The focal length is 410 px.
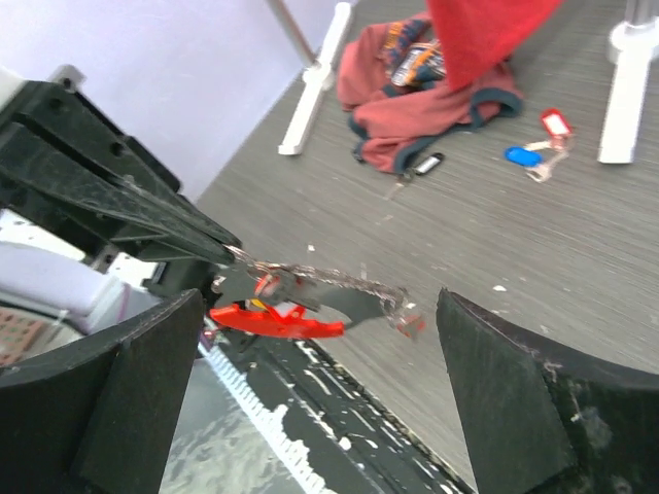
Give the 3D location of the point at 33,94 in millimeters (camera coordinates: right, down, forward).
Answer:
(-138, -75, 190)

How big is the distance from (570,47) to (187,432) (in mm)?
768

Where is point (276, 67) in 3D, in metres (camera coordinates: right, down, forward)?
(-0.102, -0.395, 0.862)

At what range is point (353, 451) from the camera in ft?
1.526

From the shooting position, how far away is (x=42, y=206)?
20.7 centimetres

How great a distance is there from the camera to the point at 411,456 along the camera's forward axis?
1.427ft

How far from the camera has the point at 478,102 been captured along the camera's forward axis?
515 mm

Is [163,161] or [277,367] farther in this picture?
[163,161]

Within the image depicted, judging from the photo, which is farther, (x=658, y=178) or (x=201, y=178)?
(x=201, y=178)

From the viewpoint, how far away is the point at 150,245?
0.822ft

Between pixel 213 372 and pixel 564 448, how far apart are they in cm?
59.9

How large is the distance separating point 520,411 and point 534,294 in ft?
1.330

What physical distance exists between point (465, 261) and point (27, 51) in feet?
2.292

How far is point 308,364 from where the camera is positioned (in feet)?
1.776

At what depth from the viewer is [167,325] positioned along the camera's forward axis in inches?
4.57

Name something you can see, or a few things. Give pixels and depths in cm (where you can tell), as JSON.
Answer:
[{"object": "long red tag", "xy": [276, 321], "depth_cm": 26.8}, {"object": "keyring", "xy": [309, 276]}, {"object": "black key fob", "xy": [427, 163], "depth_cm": 57.8}]

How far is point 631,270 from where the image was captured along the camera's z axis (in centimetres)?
41.0
